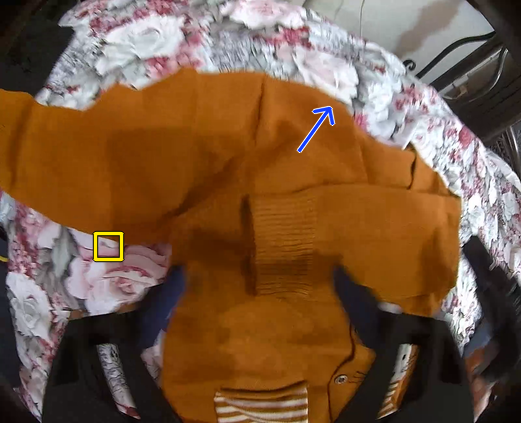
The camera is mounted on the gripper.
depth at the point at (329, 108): 4.2 inches
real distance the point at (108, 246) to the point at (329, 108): 6.3 inches
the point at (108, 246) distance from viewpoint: 3.8 inches
